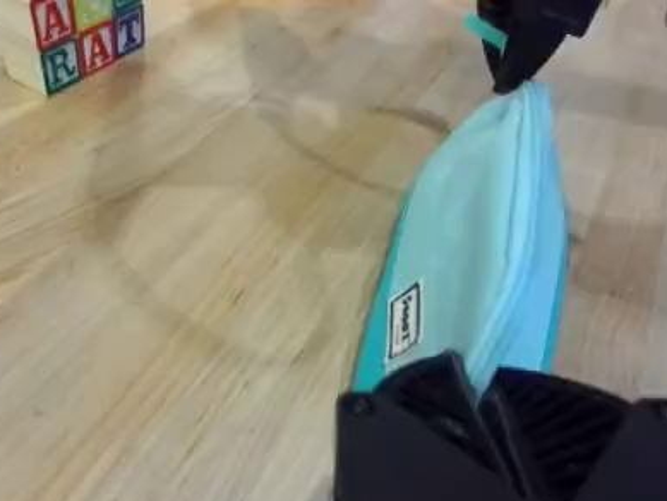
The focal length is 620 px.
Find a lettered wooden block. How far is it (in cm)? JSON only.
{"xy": [66, 36], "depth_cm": 36.0}
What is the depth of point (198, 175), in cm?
34.9
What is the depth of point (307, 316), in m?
0.298
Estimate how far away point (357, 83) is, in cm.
43.9
